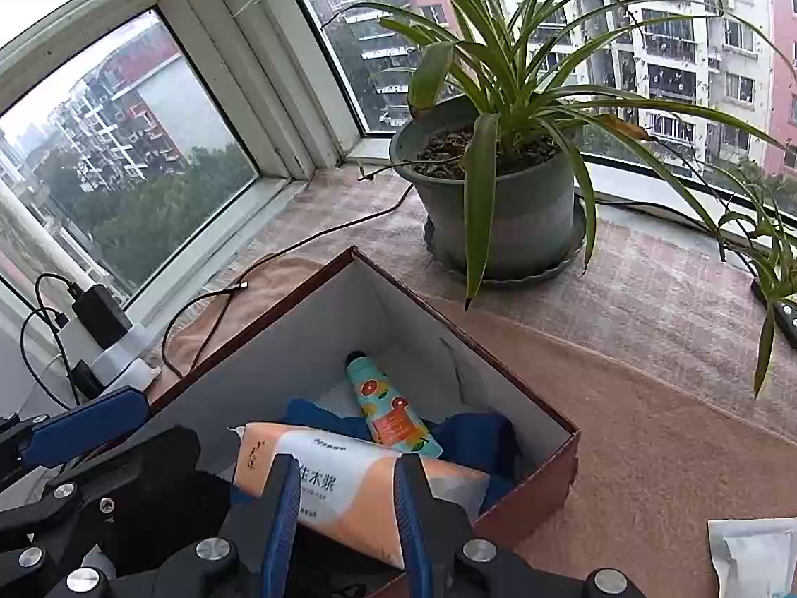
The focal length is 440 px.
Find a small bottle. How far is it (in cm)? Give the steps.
Position in the image: (392, 423)
Edge pixels: (368, 425), (404, 398)
Apparent size = sqrt((404 - 368)**2 + (425 - 398)**2) = 45 px
Real size ~ 3.1 cm
Depth = focal length * real size / apparent size = 440 * 3.1 / 45 = 30.3 cm
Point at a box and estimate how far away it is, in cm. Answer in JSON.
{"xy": [349, 308], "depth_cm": 30.8}
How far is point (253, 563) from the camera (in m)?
0.076
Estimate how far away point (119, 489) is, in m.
0.109
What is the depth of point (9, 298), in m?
0.380
